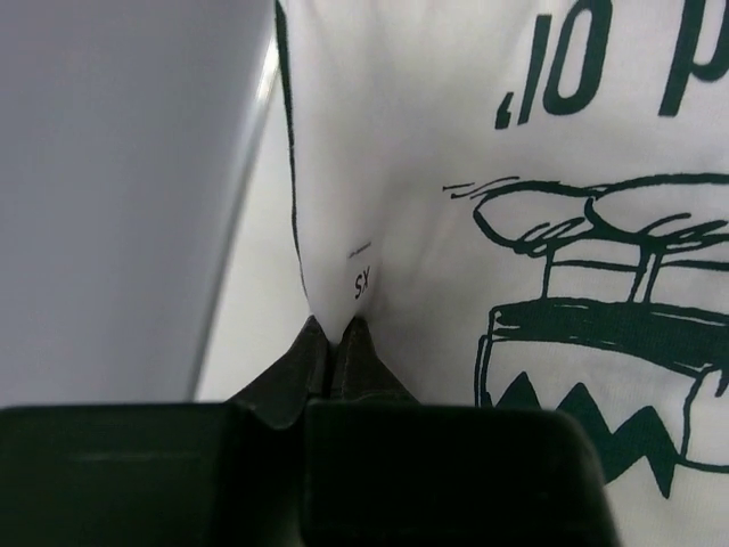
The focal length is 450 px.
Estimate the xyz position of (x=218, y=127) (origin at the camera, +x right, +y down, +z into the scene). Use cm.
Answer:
(-6.6, -7.3, 21.4)

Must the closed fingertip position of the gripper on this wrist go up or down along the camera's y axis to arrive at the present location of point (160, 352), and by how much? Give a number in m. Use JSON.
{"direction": "down", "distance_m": 0.026}

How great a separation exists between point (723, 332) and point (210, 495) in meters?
0.16

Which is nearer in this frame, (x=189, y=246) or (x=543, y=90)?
(x=543, y=90)

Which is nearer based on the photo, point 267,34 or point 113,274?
point 267,34

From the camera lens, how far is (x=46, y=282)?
0.640 feet

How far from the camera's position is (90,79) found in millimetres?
175

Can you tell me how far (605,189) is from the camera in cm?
14.2

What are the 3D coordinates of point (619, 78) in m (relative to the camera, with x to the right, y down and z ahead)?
(0.079, -0.060, 0.132)

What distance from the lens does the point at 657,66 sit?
0.13m

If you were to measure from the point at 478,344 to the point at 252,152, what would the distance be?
5.14 inches

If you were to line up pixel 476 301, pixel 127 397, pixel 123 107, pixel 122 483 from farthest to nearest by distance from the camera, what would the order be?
pixel 127 397
pixel 123 107
pixel 476 301
pixel 122 483

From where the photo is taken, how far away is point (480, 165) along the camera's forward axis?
0.490 feet

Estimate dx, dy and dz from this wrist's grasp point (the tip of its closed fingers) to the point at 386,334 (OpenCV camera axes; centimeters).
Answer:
(1.7, 0.4, 1.8)

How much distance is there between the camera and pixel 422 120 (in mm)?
143

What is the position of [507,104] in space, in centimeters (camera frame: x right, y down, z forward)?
(4.8, -5.5, 14.1)

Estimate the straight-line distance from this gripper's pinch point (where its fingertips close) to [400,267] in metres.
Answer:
0.03

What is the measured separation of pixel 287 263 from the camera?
0.20m

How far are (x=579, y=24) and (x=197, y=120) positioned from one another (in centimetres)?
16.5

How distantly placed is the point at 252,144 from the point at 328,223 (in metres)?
0.09

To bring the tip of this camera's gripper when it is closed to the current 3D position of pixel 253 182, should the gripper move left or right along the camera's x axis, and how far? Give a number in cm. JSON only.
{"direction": "left", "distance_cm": 4.2}

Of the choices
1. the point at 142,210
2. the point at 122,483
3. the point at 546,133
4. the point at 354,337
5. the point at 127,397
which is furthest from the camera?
the point at 127,397

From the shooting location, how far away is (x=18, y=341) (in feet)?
0.64

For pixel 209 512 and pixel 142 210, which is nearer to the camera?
pixel 209 512

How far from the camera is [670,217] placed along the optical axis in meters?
0.14

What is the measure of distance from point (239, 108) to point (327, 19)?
10.3cm

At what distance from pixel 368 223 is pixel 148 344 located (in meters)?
0.17
